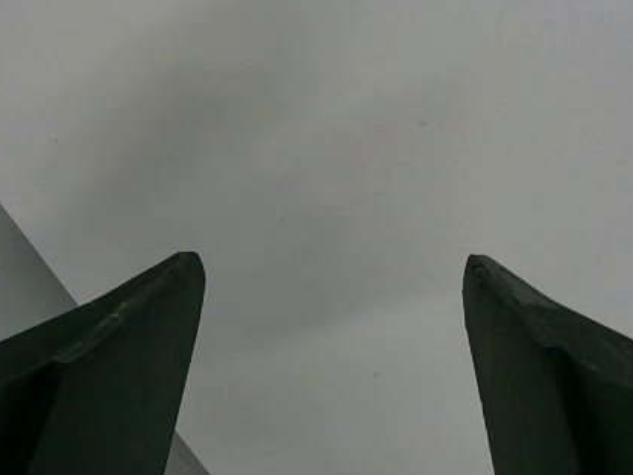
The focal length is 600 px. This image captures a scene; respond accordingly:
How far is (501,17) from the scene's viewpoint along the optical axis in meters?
0.208

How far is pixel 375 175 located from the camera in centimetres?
24.8

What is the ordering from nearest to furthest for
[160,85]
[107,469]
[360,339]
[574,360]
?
[574,360]
[107,469]
[160,85]
[360,339]

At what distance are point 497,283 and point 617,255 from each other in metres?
0.145

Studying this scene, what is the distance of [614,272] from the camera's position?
237mm

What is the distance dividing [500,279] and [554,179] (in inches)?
4.98

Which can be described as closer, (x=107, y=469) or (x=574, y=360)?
(x=574, y=360)

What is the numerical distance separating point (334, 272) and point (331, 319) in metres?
0.025

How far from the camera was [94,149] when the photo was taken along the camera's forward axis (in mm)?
280

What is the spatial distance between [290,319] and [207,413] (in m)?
0.084

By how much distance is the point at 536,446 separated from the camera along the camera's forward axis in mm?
92

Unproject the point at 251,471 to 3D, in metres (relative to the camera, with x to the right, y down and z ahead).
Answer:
(-0.036, 0.130, 0.341)

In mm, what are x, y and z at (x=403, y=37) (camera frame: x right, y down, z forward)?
(33, -77, 221)

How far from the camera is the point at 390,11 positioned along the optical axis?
218 millimetres

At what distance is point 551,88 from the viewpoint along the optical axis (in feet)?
0.702

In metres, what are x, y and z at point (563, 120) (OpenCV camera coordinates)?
(0.094, -0.044, 0.217)

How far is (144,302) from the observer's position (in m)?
0.114

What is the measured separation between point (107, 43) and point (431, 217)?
0.158 meters

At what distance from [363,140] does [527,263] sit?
0.283 feet

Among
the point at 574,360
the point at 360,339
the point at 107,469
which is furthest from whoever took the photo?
the point at 360,339

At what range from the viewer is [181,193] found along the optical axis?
0.278 meters

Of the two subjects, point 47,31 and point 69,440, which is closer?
point 69,440

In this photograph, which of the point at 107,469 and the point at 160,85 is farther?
the point at 160,85
